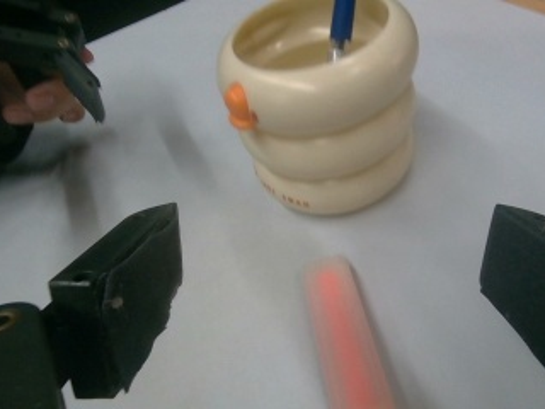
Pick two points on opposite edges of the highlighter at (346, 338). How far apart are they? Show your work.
True span: about 2.8 cm
Opposite edges: (317, 347), (373, 331)
Span in pixels = sqrt((373 - 317)^2 + (347 - 331)^2) = 58 px
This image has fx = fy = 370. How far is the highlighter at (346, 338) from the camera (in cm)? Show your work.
Distance = focal length * true span / span in pixels = 370 * 2.8 / 58 = 17.9 cm
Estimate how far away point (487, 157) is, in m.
0.231
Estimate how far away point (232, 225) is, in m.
0.242
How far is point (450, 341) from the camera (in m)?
0.172
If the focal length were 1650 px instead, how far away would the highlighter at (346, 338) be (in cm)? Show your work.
Distance = focal length * true span / span in pixels = 1650 * 2.8 / 58 = 79.7 cm
